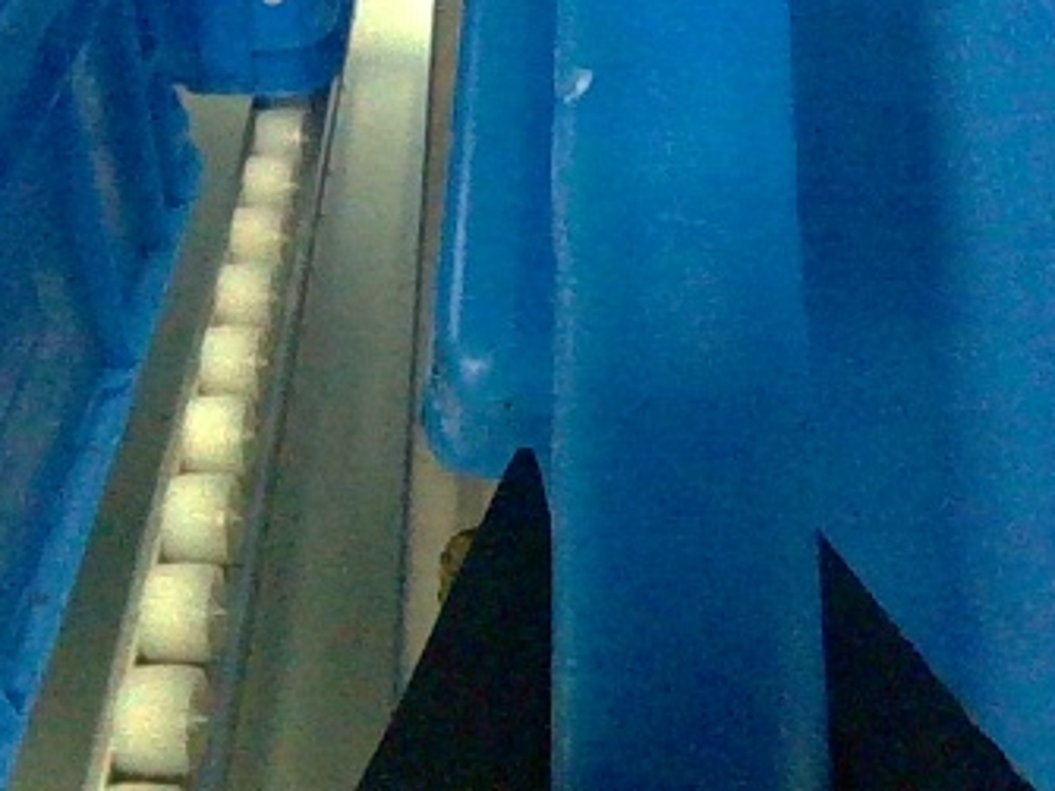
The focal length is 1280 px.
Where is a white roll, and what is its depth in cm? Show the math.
Location: (165, 701)
Opposite edges: (155, 776), (165, 666)
Size in pixels = √((165 − 155)² + (776 − 666)²) = 110 px
Physical size ≈ 3.0 cm
Depth = focal length × physical size ÷ size in pixels = 1280 × 3.0 ÷ 110 = 34.9 cm
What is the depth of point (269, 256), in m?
0.53
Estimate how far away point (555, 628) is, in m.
0.07
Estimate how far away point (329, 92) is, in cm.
60.9
